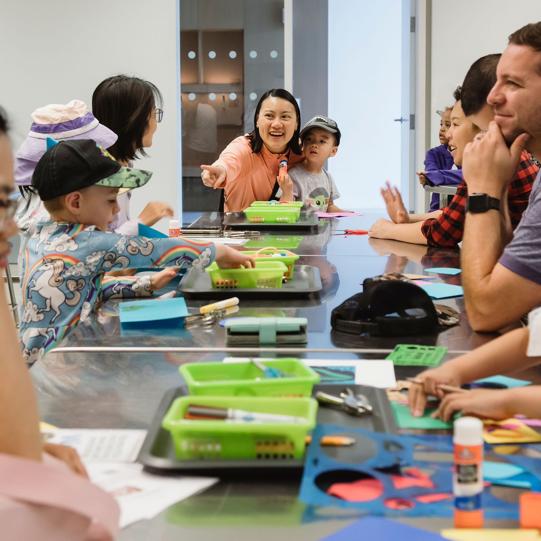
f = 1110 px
[INFO] the glue stick at pixel (468,473) breadth: 0.03 metres
[INFO] lens-to-glue stick at pixel (468,473) distance: 1.27 metres
[INFO] more distant: the green plastic basket at pixel (239,432) or the purple bucket hat at pixel (59,131): the purple bucket hat
